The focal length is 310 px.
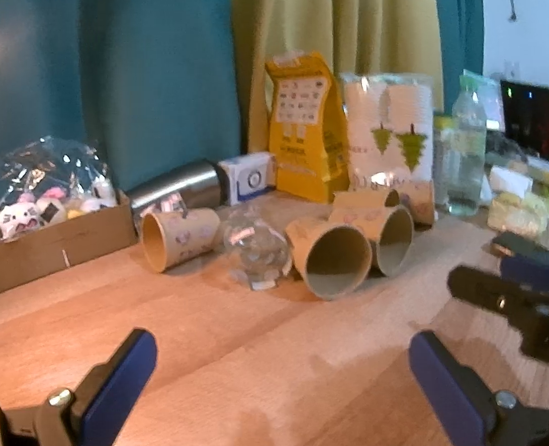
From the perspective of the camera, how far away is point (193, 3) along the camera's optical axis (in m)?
0.411

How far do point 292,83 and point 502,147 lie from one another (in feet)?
1.398

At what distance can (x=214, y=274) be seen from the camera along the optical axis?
0.339 meters

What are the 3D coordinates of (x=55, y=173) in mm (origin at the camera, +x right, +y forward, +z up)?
(-323, 368, 81)

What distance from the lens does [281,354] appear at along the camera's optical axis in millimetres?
223

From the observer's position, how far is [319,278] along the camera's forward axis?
315 millimetres

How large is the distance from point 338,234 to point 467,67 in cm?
157.0

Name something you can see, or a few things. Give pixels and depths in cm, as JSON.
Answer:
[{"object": "yellow bag", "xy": [308, 134], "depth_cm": 50.9}, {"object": "steel flask", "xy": [182, 189], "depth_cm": 46.5}, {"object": "bottle", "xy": [466, 149], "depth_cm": 41.4}, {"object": "cups", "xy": [180, 239], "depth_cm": 33.4}]

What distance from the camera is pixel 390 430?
0.150 m

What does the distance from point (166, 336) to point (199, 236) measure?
5.34 inches

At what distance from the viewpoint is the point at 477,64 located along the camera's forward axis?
1265mm

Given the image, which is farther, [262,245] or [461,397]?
[262,245]

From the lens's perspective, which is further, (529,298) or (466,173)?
(466,173)

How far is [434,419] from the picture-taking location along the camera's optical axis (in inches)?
5.95

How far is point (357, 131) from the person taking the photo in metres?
0.468

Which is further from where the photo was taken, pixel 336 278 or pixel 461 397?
pixel 336 278

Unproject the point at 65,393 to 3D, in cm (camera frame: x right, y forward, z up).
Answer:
(-6.0, 6.2, -4.6)

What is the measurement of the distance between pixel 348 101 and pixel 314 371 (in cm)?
41.3
